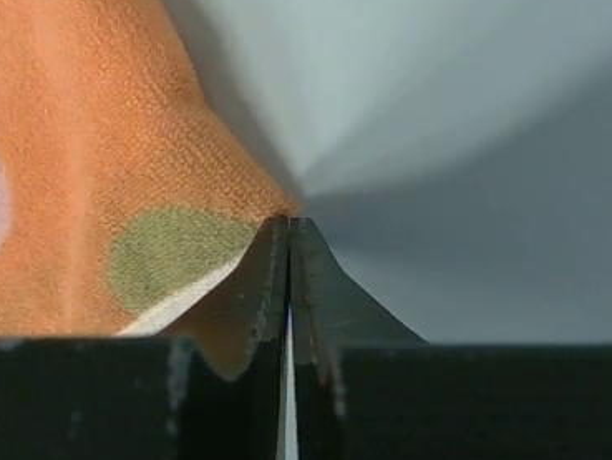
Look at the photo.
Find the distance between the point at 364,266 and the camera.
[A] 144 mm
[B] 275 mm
A
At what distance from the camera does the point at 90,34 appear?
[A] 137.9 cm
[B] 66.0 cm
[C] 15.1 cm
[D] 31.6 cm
C
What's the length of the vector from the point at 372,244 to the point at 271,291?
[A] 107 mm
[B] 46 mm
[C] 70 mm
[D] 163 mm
B
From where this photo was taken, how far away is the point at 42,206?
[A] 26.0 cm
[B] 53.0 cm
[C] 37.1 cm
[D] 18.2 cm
D
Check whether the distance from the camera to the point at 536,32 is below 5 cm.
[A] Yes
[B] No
B
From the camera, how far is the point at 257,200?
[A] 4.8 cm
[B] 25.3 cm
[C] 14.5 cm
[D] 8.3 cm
C
